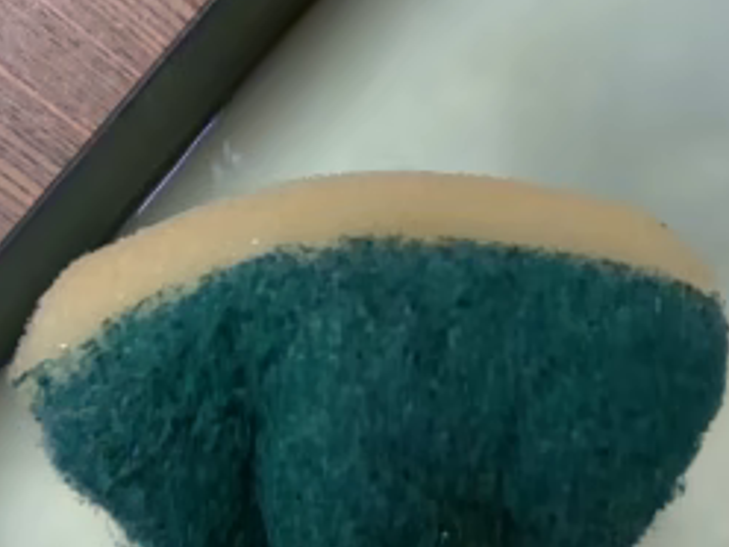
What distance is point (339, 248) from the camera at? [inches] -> 2.9 in
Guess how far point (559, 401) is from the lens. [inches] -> 2.9 in
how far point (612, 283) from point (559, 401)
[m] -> 0.010 m
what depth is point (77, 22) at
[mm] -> 190 mm
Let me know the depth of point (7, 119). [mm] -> 189 mm
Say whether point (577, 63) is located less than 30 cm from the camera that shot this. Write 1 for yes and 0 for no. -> 1
